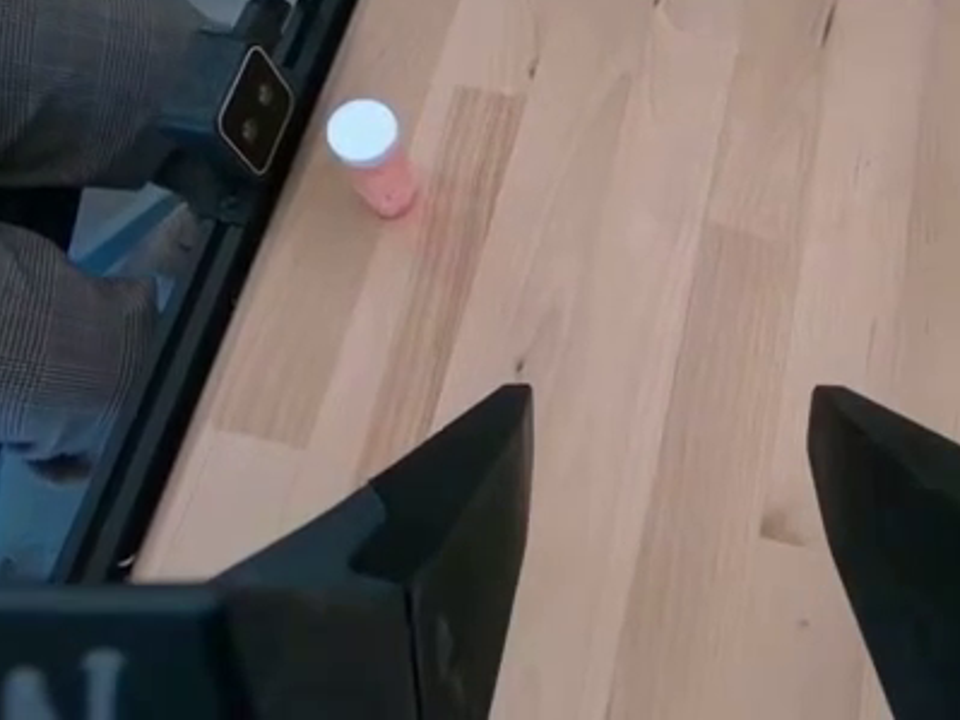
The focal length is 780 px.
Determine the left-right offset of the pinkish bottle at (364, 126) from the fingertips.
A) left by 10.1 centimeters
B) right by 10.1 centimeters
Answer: A
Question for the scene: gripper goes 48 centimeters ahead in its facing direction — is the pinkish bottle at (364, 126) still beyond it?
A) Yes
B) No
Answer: B
